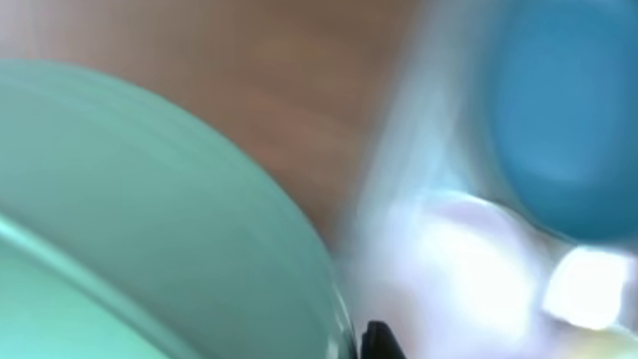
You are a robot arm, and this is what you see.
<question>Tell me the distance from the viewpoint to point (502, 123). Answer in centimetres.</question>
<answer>37.0</answer>
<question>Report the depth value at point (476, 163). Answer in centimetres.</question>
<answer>37.9</answer>
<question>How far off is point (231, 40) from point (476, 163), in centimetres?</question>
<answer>18.1</answer>
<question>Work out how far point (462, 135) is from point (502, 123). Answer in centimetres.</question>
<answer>2.8</answer>
